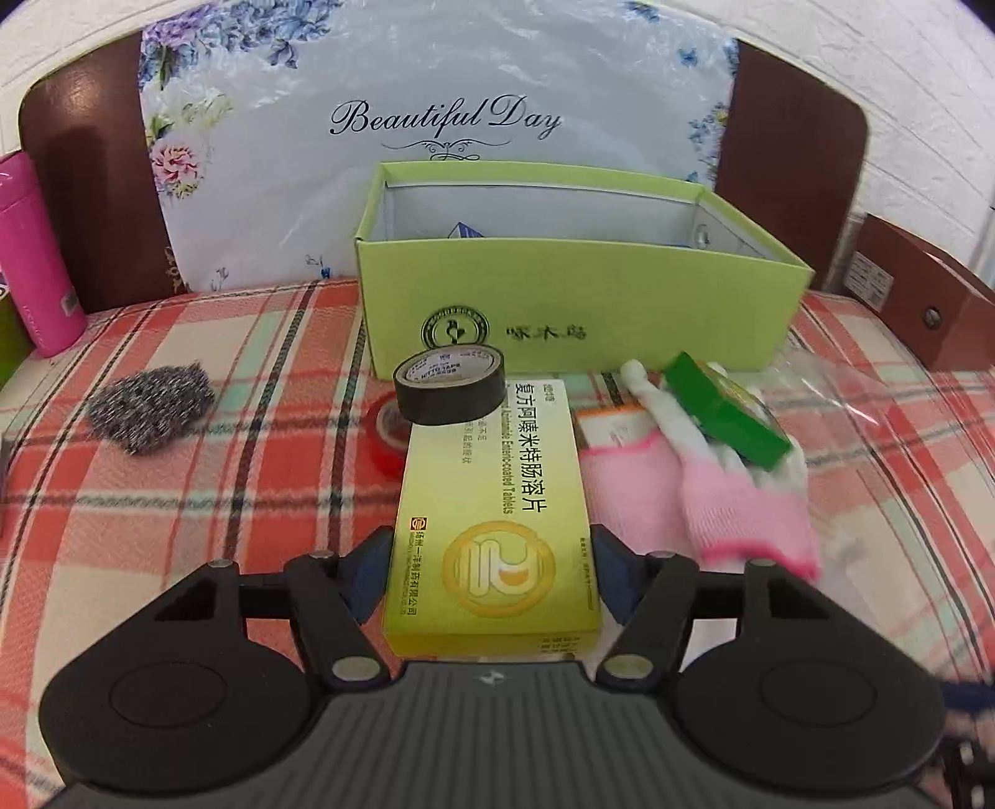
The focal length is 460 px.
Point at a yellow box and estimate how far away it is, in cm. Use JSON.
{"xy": [492, 563], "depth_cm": 12.4}
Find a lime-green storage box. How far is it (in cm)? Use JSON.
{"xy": [592, 268], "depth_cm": 22.3}
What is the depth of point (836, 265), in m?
0.432
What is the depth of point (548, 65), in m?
0.267
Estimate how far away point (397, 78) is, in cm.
26.1
